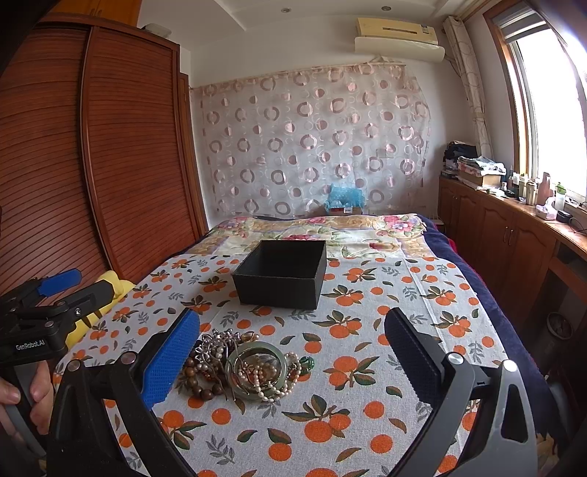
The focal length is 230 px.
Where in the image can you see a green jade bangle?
(257,371)

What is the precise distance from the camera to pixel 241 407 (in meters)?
0.191

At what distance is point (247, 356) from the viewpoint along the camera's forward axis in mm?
249

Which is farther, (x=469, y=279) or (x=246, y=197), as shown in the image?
(x=246, y=197)

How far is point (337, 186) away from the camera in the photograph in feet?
6.943

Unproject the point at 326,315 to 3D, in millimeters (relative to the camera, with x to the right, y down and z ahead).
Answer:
(50, 98, 314)

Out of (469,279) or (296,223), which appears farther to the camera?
(296,223)

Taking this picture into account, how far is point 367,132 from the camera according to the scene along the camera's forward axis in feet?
5.974

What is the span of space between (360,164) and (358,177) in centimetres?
12.9

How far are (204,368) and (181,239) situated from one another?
1.231 metres

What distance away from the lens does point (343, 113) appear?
1.788 meters

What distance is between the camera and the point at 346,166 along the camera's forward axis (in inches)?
79.75

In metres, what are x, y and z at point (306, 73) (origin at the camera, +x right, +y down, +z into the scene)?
(0.130, -1.642, 1.664)

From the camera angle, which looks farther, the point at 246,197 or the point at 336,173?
the point at 246,197

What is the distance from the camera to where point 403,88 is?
1.537 meters

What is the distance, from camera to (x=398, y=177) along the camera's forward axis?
191.1 centimetres

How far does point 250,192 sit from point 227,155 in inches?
18.42

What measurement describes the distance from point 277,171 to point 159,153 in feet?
4.151
